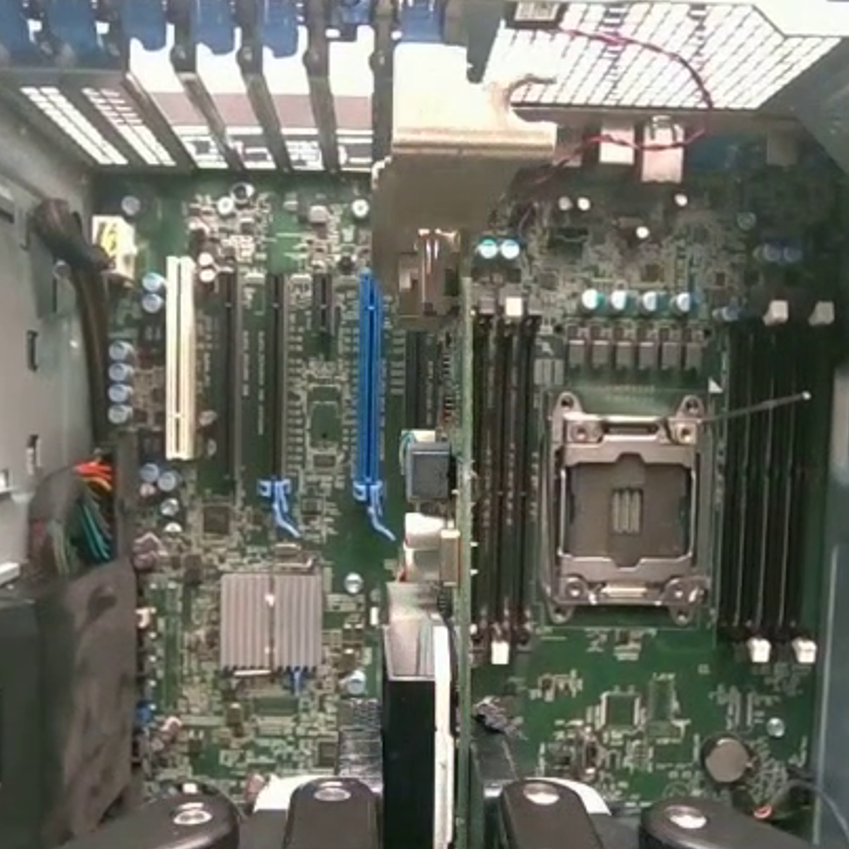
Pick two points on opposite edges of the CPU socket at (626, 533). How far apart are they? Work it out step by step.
True size ≈ 8.4 cm
Opposite edges: (625, 607), (630, 418)
Size in the image = sqrt((630 - 625)^2 + (607 - 418)^2) = 189 px
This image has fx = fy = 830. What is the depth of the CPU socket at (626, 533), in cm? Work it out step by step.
Depth = focal length * true size / size in the image = 830 * 8.4 / 189 = 36.9 cm
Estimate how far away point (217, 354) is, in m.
0.364
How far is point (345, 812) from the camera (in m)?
0.102
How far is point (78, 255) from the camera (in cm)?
30.4
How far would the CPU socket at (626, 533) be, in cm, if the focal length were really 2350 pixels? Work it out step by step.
Depth = focal length * true size / size in the image = 2350 * 8.4 / 189 = 104.4 cm
